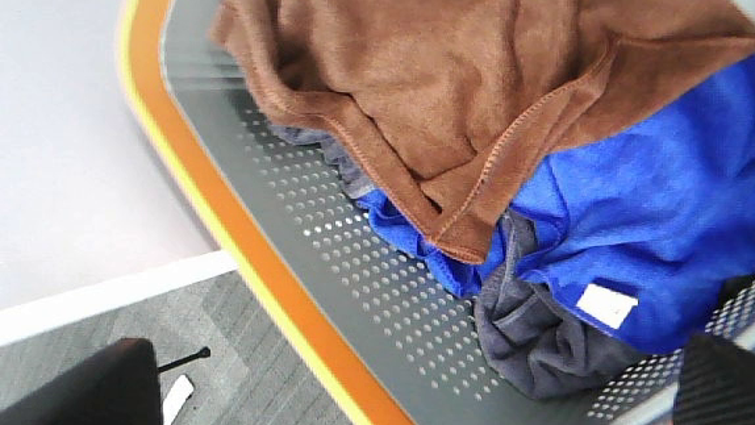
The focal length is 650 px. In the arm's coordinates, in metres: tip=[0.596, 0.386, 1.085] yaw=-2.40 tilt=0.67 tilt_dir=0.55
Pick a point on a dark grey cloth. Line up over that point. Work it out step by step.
Dark grey cloth: pixel (539, 334)
Where the gripper would land: (742, 174)
Error right in the picture: about -0.102 m
Error up in the picture: about -0.117 m
Picture right, in the arm's axes = (cos(yaw), sin(yaw)) = (cos(-2.40), sin(-2.40)) = (-0.737, -0.675)
Picture up, in the arm's axes = (-sin(yaw), cos(yaw)) = (0.675, -0.737)
Move = error right * picture right + error up * picture up = -0.102 * (-0.737, -0.675) + (-0.117) * (0.675, -0.737) = (-0.004, 0.155) m
Goal = tip + move = (0.596, 0.386) + (-0.004, 0.155) = (0.592, 0.541) m
Length of the move = sqrt((-0.004)^2 + 0.155^2) = 0.155 m
Lined up before moving (within 0.02 m)? 0.155 >= 0.02, so no
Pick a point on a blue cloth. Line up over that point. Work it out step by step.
Blue cloth: pixel (658, 201)
Where the gripper would land: (742, 174)
Error right in the picture: about -0.037 m
Error up in the picture: about -0.019 m
Picture right, in the arm's axes = (cos(yaw), sin(yaw)) = (cos(-2.40), sin(-2.40)) = (-0.737, -0.675)
Picture up, in the arm's axes = (-sin(yaw), cos(yaw)) = (0.675, -0.737)
Move = error right * picture right + error up * picture up = -0.037 * (-0.737, -0.675) + (-0.019) * (0.675, -0.737) = (0.014, 0.039) m
Goal = tip + move = (0.596, 0.386) + (0.014, 0.039) = (0.610, 0.425) m
Length of the move = sqrt(0.014^2 + 0.039^2) = 0.041 m
Lined up before moving (within 0.02 m)? 0.041 >= 0.02, so no
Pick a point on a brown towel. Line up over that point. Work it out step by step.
Brown towel: pixel (434, 44)
Where the gripper would land: (742, 174)
Error right in the picture: about -0.180 m
Error up in the picture: about 0.064 m
Picture right, in the arm's axes = (cos(yaw), sin(yaw)) = (cos(-2.40), sin(-2.40)) = (-0.737, -0.675)
Picture up, in the arm's axes = (-sin(yaw), cos(yaw)) = (0.675, -0.737)
Move = error right * picture right + error up * picture up = -0.180 * (-0.737, -0.675) + 0.064 * (0.675, -0.737) = (0.176, 0.074) m
Goal = tip + move = (0.596, 0.386) + (0.176, 0.074) = (0.772, 0.460) m
Length of the move = sqrt(0.176^2 + 0.074^2) = 0.191 m
Lined up before moving (within 0.02 m)? 0.191 >= 0.02, so no
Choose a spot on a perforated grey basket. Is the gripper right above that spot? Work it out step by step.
Perforated grey basket: pixel (357, 282)
Where the gripper would land: (742, 174)
Error right in the picture: about -0.201 m
Error up in the picture: about -0.087 m
Picture right, in the arm's axes = (cos(yaw), sin(yaw)) = (cos(-2.40), sin(-2.40)) = (-0.737, -0.675)
Picture up, in the arm's axes = (-sin(yaw), cos(yaw)) = (0.675, -0.737)
Move = error right * picture right + error up * picture up = -0.201 * (-0.737, -0.675) + (-0.087) * (0.675, -0.737) = (0.089, 0.200) m
Goal = tip + move = (0.596, 0.386) + (0.089, 0.200) = (0.685, 0.586) m
Length of the move = sqrt(0.089^2 + 0.200^2) = 0.219 m
Lined up (within 0.02 m)? 0.219 >= 0.02, so no
